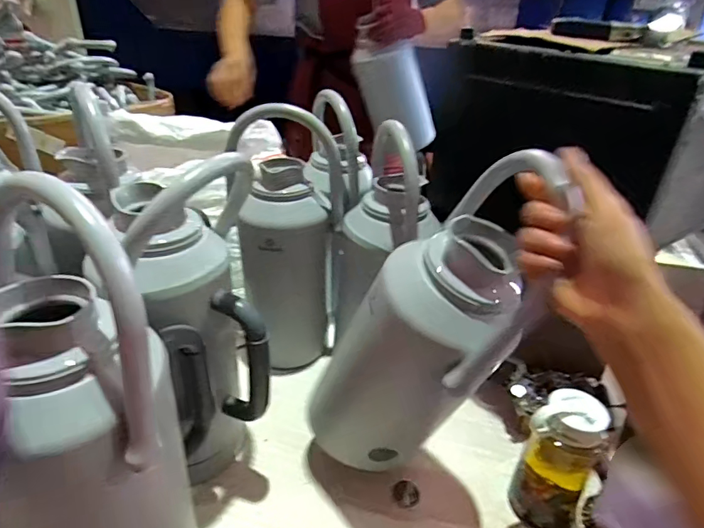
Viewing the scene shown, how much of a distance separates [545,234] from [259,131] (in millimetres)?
726

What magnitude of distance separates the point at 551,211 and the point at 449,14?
3.767ft

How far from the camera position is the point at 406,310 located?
0.455 m

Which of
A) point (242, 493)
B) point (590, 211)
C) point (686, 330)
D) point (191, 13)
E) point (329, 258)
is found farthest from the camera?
point (191, 13)

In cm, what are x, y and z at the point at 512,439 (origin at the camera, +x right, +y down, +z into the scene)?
(25.6, 28.0, 74.4)

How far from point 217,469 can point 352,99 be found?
1.034 m

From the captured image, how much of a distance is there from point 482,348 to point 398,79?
0.945 m

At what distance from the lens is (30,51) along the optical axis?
1.014m

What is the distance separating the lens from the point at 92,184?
0.588 meters

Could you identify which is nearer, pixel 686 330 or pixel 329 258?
pixel 686 330

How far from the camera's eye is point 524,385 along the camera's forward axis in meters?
0.719

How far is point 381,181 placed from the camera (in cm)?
71.4

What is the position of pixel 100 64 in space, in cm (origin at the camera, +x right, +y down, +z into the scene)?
(-65.5, -51.8, 120.8)

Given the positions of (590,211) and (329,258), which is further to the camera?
(329,258)

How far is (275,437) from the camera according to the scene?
28.10 inches

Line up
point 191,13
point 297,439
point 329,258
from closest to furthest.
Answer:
point 297,439
point 329,258
point 191,13

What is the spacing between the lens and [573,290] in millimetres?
338

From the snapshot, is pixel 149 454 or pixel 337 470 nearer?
pixel 149 454

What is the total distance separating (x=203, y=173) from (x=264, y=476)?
0.443 metres

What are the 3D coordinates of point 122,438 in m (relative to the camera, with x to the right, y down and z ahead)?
(-0.171, 0.129, 0.346)

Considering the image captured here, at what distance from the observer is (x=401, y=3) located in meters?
1.238

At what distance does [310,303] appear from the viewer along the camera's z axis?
792mm

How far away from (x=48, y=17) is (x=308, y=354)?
1.783m
